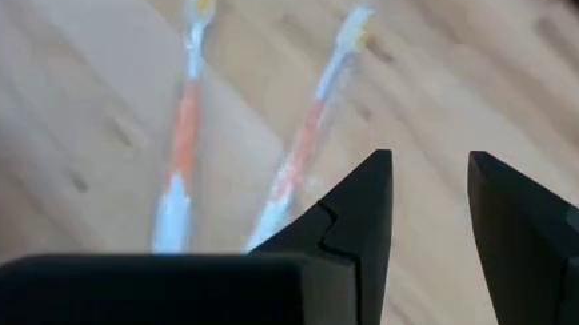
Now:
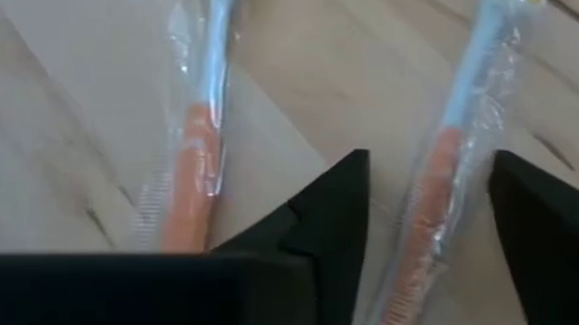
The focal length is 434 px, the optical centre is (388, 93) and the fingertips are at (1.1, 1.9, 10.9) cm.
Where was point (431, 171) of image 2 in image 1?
[306, 119]
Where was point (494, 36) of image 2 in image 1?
[340, 61]
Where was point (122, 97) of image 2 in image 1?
[137, 74]
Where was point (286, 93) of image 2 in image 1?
[233, 77]
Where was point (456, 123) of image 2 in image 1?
[320, 98]
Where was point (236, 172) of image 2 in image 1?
[206, 116]
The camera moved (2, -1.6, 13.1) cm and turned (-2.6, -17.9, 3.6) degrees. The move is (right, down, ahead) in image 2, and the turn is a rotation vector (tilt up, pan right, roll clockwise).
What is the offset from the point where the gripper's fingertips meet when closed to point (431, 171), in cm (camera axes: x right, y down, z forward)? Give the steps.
In image 1: (306, 119)
Lens distortion: small
Without the rotation = (306, 119) rotated by (2.6, 17.9, -3.6) degrees = (444, 100)
Shift in y = 100 - 171 = -71 px
Pixels from centre = 100 - 93 = 7 px
Depth = (focal length · move down - pixels from centre · move ahead) / shift = (434 · (-1.6) - 7 · 13.1) / (-71) = (-694.4 - 91.7) / (-71) = -786.1 / (-71) = 11.1 cm
Right of the camera = (x - centre x) · depth / focal length = (431 - 388) · 11.1 / 434 = 1.1 cm
Down from the camera = (y - centre y) · depth / focal length = (171 - 93) · 11.1 / 434 = 2.0 cm
Offset = (right, down, depth) - fingertips = (1.1, 2.0, 11.1) - (1.1, 1.9, 10.9) = (0.0, 0.1, 0.2) cm
If I closed now, would that point be between the fingertips? yes
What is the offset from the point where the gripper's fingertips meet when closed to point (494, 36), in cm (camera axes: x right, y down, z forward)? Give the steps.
In image 1: (340, 61)
Lens distortion: small
Without the rotation = (340, 61) rotated by (2.6, 17.9, -3.6) degrees = (474, 39)
Shift in x = 474 - 494 = -20 px
Pixels from centre = 474 - 388 = 86 px
Depth = (focal length · move right - pixels from centre · move ahead) / shift = (434 · 2 - 86 · 13.1) / (-20) = (868 - 1126.6) / (-20) = -258.6 / (-20) = 12.9 cm
Right of the camera = (x - centre x) · depth / focal length = (494 - 388) · 12.9 / 434 = 3.2 cm
Down from the camera = (y - centre y) · depth / focal length = (36 - 93) · 12.9 / 434 = -1.7 cm
Offset = (right, down, depth) - fingertips = (3.2, -1.7, 12.9) - (1.1, 1.9, 10.9) = (2.1, -3.6, 2.0) cm
If I closed now, would that point be between the fingertips? no
